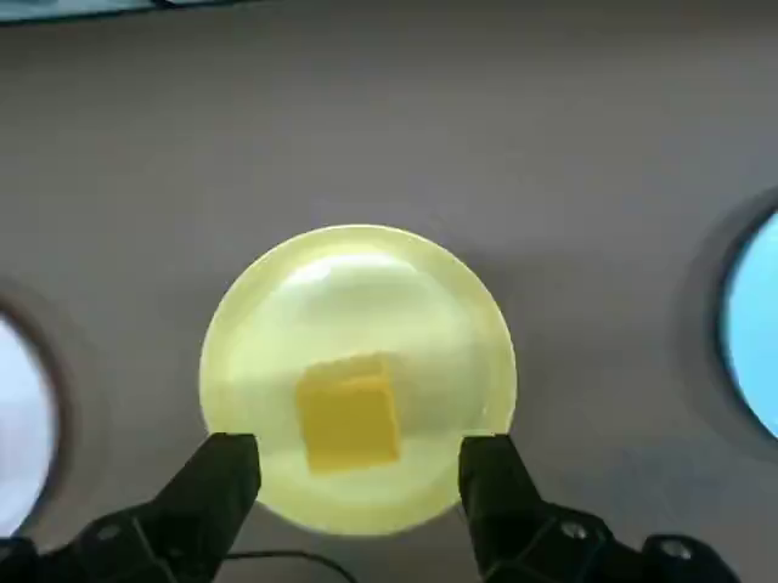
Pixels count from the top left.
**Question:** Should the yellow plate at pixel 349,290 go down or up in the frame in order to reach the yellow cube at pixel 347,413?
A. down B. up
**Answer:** A. down

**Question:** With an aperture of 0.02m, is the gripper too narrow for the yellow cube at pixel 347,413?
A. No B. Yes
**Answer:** B. Yes

